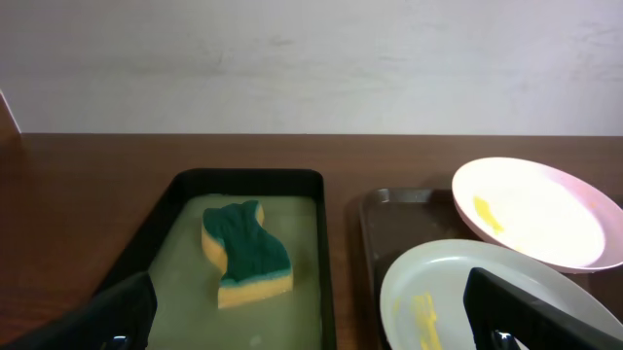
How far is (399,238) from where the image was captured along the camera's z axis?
36.3 centimetres

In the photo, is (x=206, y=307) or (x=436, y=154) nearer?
(x=206, y=307)

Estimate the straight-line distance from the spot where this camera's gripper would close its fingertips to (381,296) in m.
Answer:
0.204

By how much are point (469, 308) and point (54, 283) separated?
369mm

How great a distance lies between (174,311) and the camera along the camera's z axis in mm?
273

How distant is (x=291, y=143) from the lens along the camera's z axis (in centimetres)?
59.1

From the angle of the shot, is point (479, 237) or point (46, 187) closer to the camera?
point (479, 237)

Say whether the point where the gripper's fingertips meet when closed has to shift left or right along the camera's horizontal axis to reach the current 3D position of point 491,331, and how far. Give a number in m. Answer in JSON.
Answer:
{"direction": "right", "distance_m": 0.049}

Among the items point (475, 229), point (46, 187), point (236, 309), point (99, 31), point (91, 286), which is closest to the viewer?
point (236, 309)

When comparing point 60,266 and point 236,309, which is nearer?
point 236,309

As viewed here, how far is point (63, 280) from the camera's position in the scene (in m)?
0.307

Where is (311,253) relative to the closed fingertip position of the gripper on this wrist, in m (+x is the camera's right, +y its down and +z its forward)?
(0.001, 0.049, 0.243)

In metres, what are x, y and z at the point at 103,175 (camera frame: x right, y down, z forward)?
(-0.322, -0.001, 0.484)

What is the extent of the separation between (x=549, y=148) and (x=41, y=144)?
0.949 m

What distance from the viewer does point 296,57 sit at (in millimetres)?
559

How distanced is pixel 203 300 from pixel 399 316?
17.5 centimetres

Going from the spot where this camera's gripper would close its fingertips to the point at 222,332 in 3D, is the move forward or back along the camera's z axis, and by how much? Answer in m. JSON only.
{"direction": "forward", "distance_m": 0.163}

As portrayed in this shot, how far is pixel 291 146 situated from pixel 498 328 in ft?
1.698

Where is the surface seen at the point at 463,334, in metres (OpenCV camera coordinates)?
(0.127, 0.133, 0.261)

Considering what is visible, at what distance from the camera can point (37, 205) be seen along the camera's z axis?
414mm

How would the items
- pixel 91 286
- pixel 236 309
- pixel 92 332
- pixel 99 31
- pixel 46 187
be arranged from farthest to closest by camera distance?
pixel 99 31 > pixel 46 187 > pixel 91 286 > pixel 236 309 > pixel 92 332

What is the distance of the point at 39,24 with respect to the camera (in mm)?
528

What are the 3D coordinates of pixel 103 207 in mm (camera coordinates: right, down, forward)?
(-273, 42, 411)

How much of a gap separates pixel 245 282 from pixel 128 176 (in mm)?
321

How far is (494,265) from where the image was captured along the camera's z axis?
1.048 ft

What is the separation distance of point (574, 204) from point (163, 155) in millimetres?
615

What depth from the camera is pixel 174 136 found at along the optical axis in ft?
2.023
